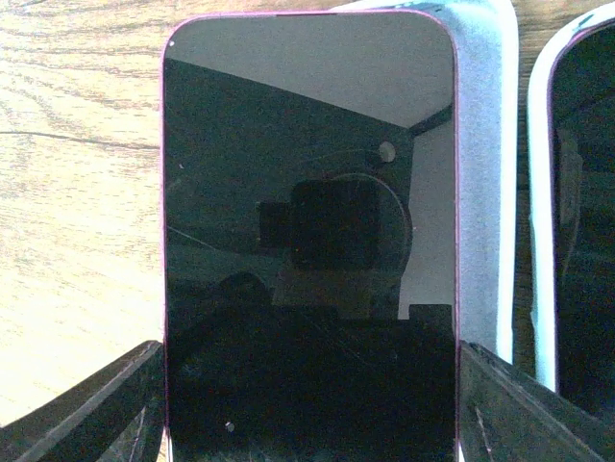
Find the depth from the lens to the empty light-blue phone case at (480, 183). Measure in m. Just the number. 0.095
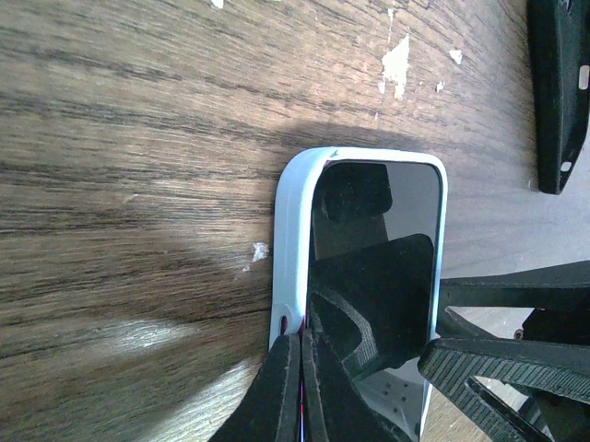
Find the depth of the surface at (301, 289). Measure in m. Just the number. 0.092
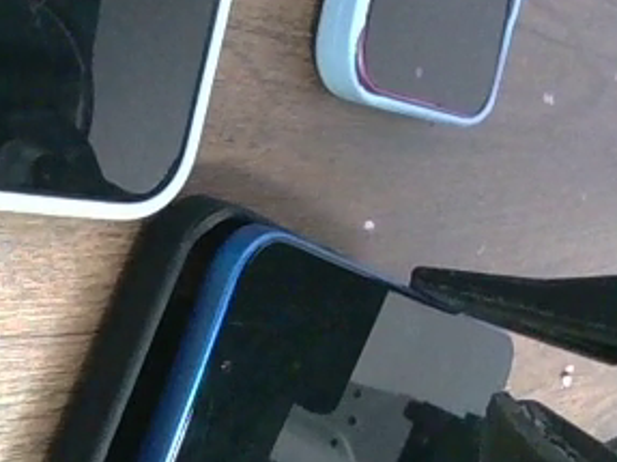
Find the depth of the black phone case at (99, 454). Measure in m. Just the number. 0.157
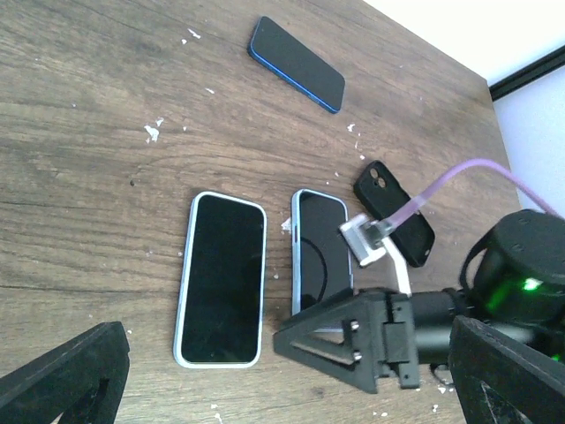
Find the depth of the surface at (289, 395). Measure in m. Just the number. 0.322
